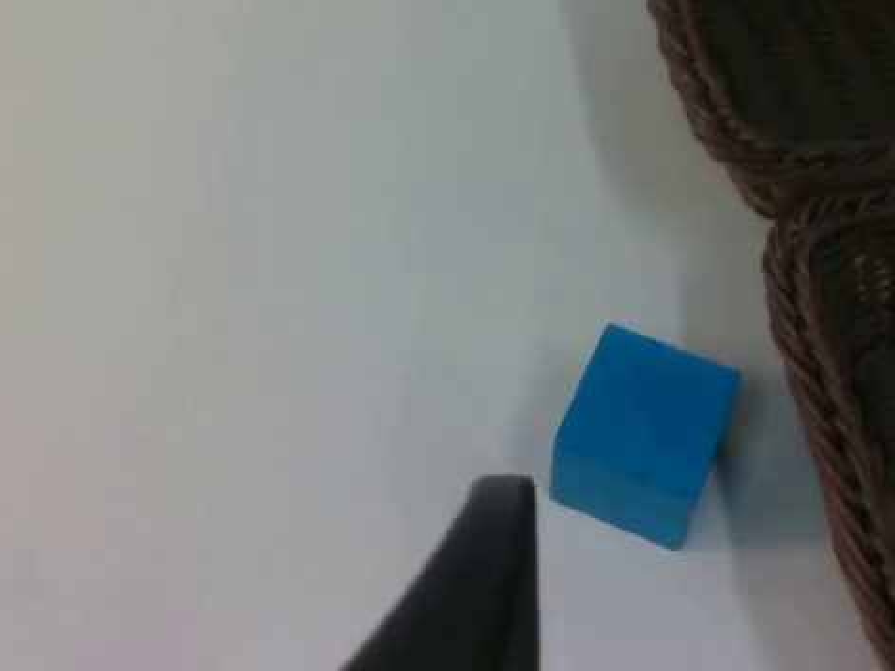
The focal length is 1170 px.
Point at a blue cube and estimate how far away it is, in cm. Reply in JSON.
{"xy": [647, 434], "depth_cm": 37.9}
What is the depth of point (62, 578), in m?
0.391
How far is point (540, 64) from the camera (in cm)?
52.7
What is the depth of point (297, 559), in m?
0.399
